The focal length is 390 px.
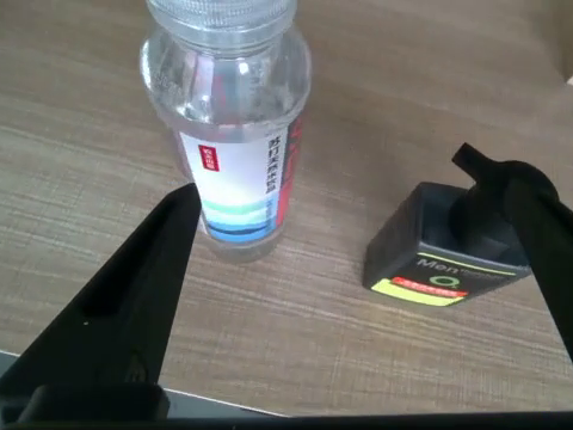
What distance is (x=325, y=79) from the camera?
1.073 feet

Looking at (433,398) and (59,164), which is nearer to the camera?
(433,398)

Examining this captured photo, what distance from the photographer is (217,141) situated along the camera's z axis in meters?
0.127

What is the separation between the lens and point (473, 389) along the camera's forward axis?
0.248 metres

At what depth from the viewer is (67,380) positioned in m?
0.066

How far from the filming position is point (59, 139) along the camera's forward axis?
29.0cm

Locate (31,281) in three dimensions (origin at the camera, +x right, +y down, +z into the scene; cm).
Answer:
(-15.8, 4.1, 25.5)

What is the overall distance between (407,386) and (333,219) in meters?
0.123

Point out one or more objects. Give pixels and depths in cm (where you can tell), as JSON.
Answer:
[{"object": "black pump bottle", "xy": [447, 250], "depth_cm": 17.3}, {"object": "clear water bottle", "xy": [230, 131]}]

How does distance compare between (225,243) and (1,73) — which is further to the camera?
(1,73)

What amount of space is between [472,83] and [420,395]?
270 millimetres

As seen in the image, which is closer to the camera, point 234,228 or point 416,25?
point 234,228

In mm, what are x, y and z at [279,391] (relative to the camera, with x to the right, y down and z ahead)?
(-4, 109, 242)

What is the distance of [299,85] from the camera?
129mm

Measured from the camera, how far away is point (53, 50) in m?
0.317

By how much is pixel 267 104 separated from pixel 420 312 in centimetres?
20.2

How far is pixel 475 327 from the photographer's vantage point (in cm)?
26.3

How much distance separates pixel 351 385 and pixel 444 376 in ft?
0.209
